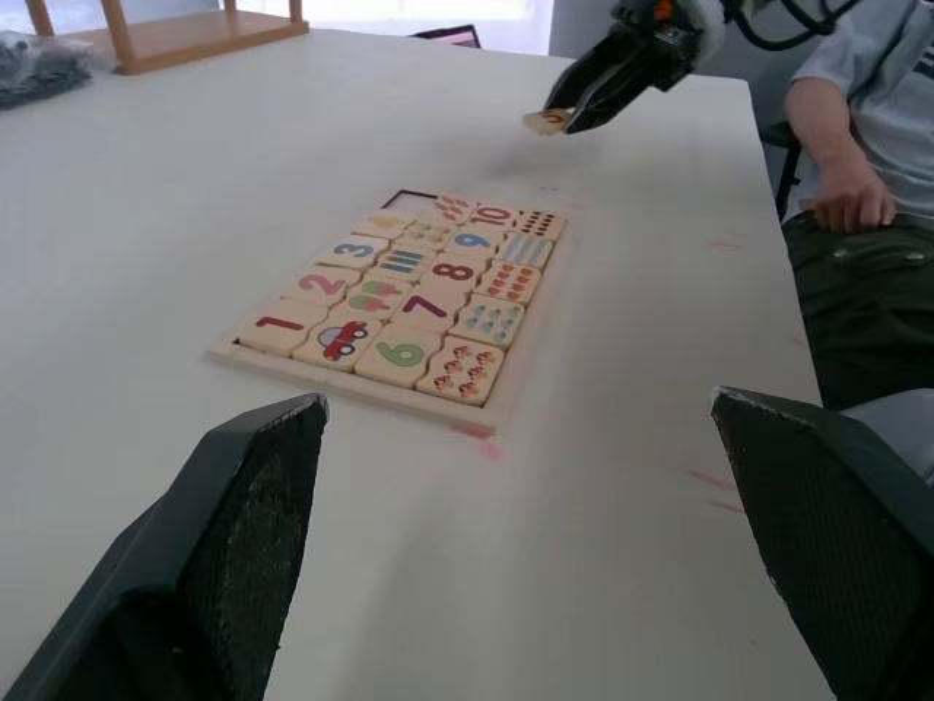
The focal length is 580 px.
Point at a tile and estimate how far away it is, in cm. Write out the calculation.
Location: (464, 368)
Edge pixels: (430, 362), (493, 379)
Apparent size = √((493 - 430)² + (379 - 362)²) = 65 px
Actual size ≈ 2.8 cm
Depth = focal length · actual size / apparent size = 580 · 2.8 / 65 = 25.0 cm
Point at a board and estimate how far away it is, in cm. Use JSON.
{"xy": [416, 314], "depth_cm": 26.9}
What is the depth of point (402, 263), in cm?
30.8
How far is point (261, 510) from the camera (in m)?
0.071
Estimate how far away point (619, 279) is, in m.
0.313
